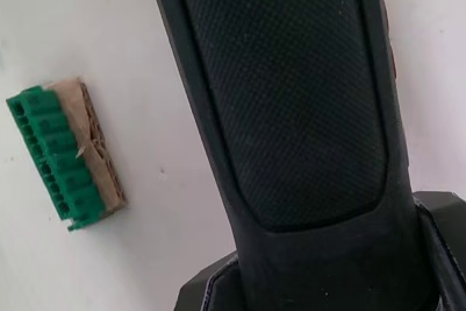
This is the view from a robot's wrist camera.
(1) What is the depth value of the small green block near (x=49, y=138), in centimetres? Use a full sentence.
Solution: The distance from the camera to the small green block near (x=49, y=138) is 14.1 centimetres.
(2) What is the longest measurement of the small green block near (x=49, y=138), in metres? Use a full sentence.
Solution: The maximum extent of the small green block near (x=49, y=138) is roughly 0.044 metres.
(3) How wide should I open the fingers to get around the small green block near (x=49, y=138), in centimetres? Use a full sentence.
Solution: Edge to edge, the small green block near (x=49, y=138) spans 1.4 centimetres.
